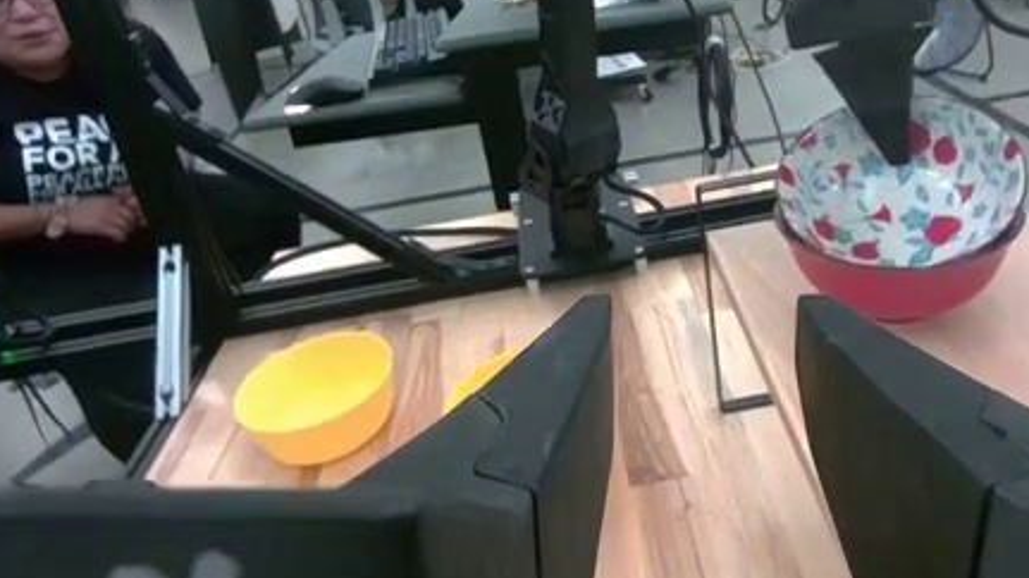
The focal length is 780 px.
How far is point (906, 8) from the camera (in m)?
0.333
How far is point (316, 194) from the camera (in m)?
0.719
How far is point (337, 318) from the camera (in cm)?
75.8
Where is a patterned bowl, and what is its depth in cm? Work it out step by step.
Location: (884, 216)
Opposite edges: (779, 181), (1025, 181)
Size in pixels = 1025 - 779 = 246 px
Real size ≈ 11.9 cm
Distance = focal length × real size / size in pixels = 780 × 11.9 / 246 = 37.7 cm
